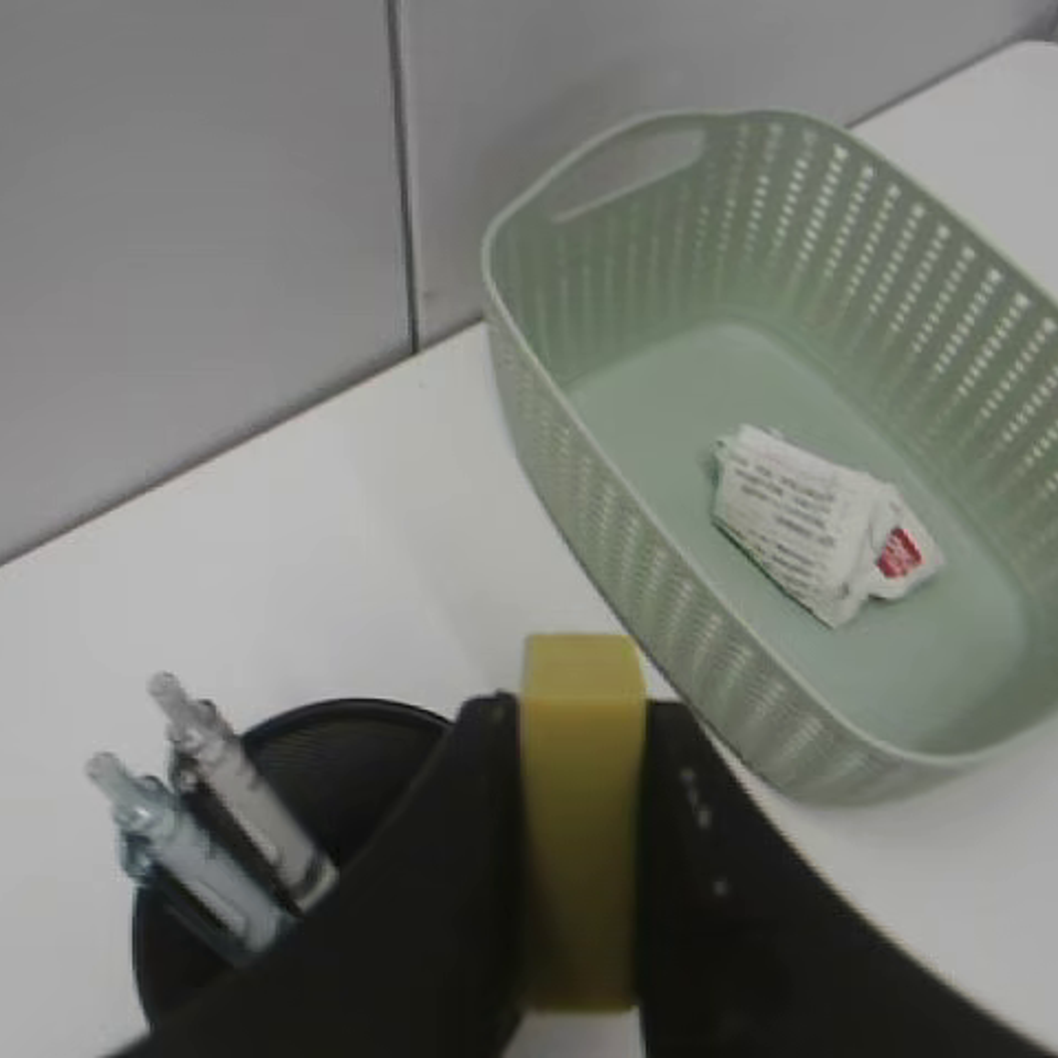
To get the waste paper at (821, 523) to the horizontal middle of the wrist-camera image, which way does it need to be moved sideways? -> Left.
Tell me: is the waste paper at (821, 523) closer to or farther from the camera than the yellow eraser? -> Farther.
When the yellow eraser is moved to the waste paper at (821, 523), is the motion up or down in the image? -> Up.
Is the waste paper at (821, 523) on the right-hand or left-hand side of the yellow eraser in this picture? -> Right.
